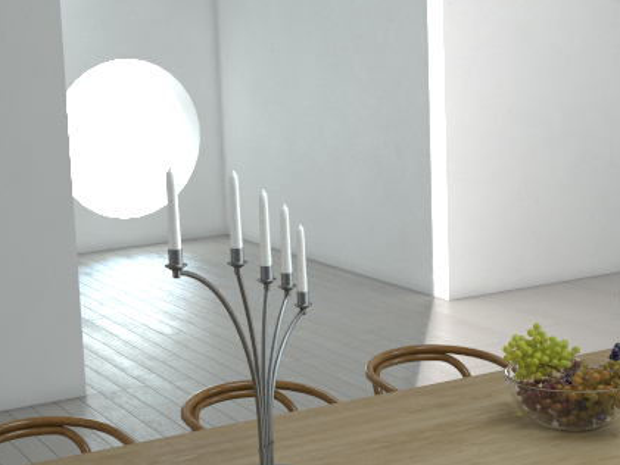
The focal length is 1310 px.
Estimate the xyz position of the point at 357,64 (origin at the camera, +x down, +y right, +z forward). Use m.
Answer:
(-1.21, 0.34, 9.44)

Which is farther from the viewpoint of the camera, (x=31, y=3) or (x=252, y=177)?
(x=252, y=177)

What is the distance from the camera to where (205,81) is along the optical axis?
11371 mm

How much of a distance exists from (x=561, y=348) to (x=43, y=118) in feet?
11.9

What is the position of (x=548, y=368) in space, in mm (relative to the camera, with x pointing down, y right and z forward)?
(376, 657, 3681)

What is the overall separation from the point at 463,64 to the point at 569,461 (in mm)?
5469

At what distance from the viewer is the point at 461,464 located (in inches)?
135

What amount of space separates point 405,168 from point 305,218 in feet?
5.02

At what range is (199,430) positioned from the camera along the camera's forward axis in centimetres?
374

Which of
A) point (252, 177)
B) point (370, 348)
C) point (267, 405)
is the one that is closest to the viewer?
point (267, 405)

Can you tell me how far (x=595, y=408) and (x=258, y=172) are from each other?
25.1 feet

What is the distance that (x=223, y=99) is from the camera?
11.4 metres

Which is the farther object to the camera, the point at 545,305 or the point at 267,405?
the point at 545,305

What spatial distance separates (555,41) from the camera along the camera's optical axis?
29.4 ft

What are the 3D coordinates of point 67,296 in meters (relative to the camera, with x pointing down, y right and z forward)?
(0.33, -1.27, 6.75)

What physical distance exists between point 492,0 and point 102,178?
823 cm

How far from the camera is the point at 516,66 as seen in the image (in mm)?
8826

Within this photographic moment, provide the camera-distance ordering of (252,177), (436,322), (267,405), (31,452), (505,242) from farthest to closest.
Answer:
(252,177) > (505,242) > (436,322) > (31,452) > (267,405)

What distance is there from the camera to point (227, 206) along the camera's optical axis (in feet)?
38.1

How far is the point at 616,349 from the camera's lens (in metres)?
3.70

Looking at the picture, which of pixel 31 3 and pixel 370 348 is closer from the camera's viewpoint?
pixel 31 3

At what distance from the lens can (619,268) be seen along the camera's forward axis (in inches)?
375

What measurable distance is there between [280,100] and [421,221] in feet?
6.82
